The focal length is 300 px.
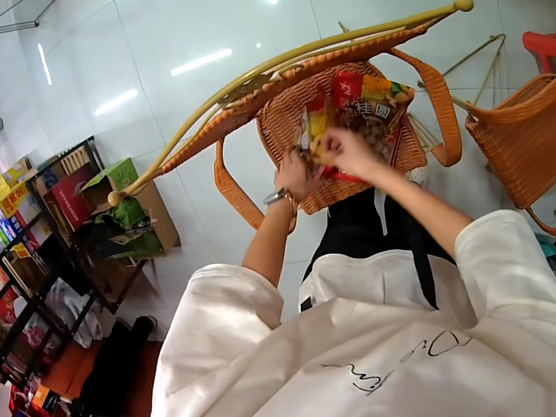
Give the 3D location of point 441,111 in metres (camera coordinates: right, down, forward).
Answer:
(0.324, -0.203, 0.516)

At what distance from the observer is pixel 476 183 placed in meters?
1.197

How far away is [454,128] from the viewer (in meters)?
0.532

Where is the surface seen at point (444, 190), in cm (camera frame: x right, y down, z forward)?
(76.4, -9.9, 122.6)

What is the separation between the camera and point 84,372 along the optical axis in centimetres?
193.0

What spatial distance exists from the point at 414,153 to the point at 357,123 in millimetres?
210

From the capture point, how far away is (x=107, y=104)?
1.323m

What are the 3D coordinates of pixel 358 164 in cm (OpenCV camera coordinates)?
(12.8, -7.1, 46.4)

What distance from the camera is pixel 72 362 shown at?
77.64 inches

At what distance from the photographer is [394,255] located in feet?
1.868

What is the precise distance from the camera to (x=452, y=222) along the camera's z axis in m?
0.396

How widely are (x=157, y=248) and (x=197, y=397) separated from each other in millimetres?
1300

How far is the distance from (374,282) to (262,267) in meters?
0.232

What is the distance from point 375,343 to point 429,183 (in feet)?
3.699

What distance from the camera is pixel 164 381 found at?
236 millimetres

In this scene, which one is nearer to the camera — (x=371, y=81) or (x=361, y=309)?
(x=361, y=309)

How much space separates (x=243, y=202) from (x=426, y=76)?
47.7cm

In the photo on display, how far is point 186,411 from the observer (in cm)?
21.0

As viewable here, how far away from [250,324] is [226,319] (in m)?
0.028
